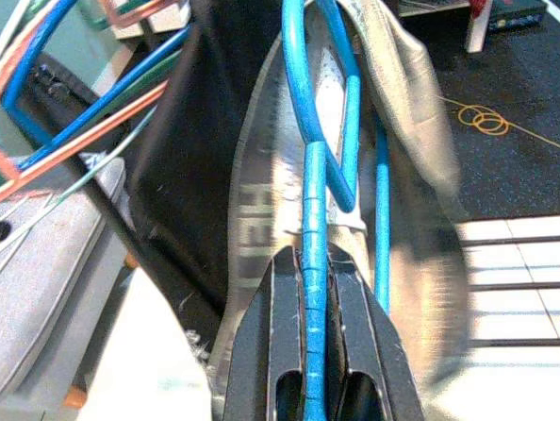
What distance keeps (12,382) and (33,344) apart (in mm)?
62

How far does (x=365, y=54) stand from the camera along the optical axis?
0.135 m

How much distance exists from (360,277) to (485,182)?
3.644 ft

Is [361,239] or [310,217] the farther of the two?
[361,239]

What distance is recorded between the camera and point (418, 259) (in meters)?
0.149

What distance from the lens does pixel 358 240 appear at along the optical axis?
0.131 m

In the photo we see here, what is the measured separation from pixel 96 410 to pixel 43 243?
401 millimetres

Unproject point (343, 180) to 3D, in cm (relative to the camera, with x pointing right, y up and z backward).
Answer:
(1.8, 0.9, -11.2)

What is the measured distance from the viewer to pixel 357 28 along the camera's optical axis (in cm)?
13.3

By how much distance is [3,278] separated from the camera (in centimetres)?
70.1

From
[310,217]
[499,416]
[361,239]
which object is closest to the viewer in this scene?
[310,217]

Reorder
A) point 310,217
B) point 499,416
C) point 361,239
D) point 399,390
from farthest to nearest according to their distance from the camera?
1. point 499,416
2. point 361,239
3. point 310,217
4. point 399,390

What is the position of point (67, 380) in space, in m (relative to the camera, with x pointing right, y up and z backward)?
(-0.421, -0.337, -0.764)

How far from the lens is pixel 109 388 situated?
889 millimetres

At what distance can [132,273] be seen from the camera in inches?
43.34

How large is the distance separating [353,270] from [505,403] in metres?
0.841

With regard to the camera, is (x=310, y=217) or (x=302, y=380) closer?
(x=302, y=380)

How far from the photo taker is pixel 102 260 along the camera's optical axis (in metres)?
0.836

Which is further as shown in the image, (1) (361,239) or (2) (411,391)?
(1) (361,239)

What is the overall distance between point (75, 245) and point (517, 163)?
112.8cm

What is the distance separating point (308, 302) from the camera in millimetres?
80

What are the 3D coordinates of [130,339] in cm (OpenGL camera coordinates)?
(-37.2, -32.0, -96.0)
